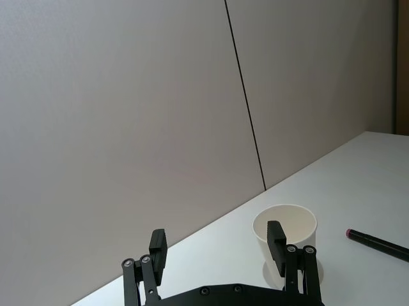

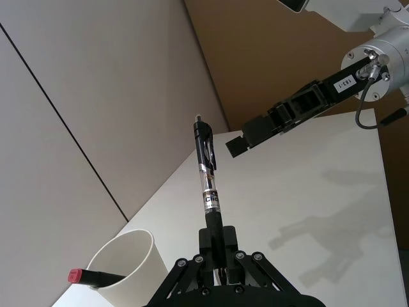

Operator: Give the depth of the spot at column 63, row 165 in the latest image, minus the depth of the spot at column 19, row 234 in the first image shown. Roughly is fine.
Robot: 79 millimetres
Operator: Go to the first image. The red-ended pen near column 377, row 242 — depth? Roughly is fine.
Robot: 397 millimetres
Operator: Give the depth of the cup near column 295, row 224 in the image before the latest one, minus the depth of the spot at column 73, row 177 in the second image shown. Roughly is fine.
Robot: -122 millimetres
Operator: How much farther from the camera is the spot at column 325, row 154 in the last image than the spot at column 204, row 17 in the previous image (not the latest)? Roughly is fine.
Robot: 100 millimetres
